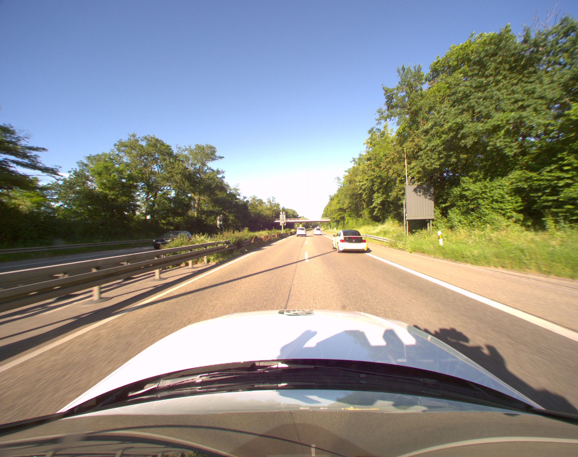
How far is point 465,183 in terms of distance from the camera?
13.5 meters

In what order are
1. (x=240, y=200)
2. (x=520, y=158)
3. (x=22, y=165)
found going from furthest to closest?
(x=240, y=200) > (x=22, y=165) > (x=520, y=158)

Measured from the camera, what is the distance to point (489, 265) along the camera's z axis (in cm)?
826

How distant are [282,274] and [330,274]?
1.60 meters

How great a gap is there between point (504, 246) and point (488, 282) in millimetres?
3251

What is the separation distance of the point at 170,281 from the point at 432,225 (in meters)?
17.2

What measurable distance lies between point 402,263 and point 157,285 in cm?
925

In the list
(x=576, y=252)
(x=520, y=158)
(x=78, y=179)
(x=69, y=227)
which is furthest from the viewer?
(x=78, y=179)

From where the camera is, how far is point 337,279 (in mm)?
6482

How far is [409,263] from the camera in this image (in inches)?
373

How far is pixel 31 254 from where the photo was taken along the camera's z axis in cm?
1446

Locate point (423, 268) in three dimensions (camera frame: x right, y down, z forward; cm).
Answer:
(496, 155, 823)

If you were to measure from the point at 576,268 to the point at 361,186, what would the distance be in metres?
25.8

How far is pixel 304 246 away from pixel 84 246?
18.5 m

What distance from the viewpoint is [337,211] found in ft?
197

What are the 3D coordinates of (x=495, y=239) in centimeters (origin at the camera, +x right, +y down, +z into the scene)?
(1003, 59, 1072)

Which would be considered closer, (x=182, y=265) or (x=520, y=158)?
(x=182, y=265)

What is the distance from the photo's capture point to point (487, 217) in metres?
12.3

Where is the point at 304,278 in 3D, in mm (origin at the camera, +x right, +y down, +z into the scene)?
(347, 1546, 6635)

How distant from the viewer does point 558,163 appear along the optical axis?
900cm

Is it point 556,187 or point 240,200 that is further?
point 240,200

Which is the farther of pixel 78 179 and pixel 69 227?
pixel 78 179

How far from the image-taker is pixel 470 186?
13.5 meters
